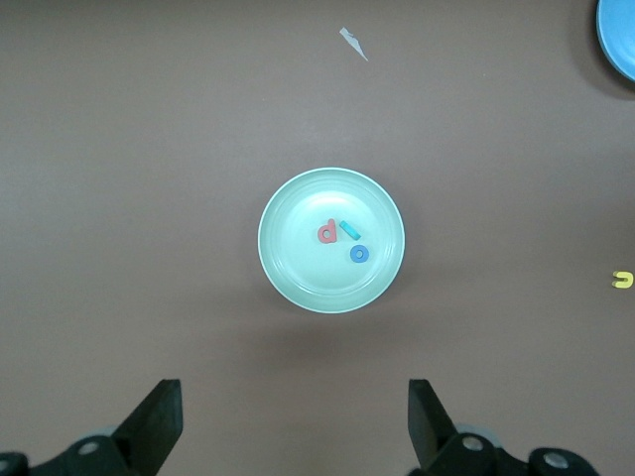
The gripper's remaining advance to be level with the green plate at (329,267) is 37.7 centimeters.
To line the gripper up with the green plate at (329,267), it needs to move 2.3 centimeters right.
